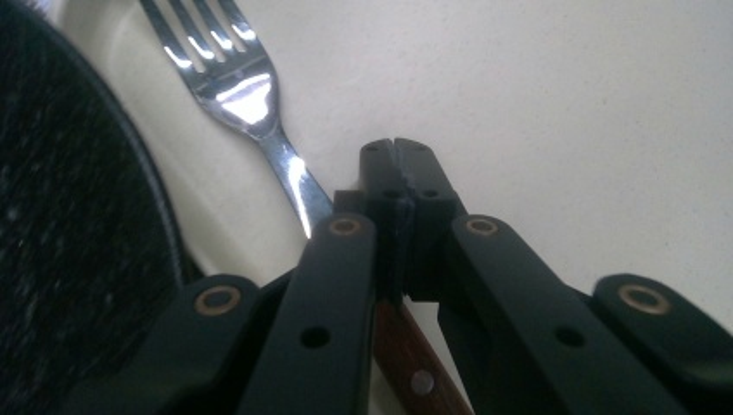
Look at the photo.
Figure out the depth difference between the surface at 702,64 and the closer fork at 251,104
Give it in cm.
2.3
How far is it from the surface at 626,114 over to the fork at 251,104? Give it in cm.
12.2
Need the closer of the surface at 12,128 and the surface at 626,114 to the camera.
surface at 12,128
